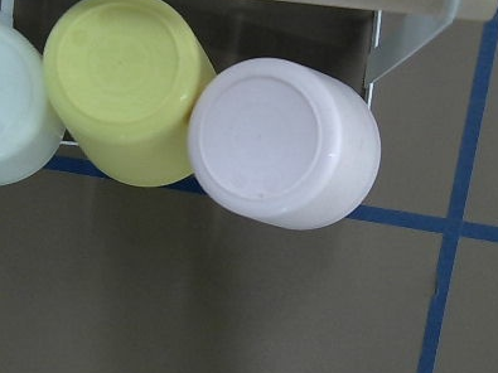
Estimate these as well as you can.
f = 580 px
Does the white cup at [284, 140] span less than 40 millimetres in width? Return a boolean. False
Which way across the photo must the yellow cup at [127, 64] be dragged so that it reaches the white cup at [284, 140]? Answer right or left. right
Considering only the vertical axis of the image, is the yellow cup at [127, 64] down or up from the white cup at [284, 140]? up
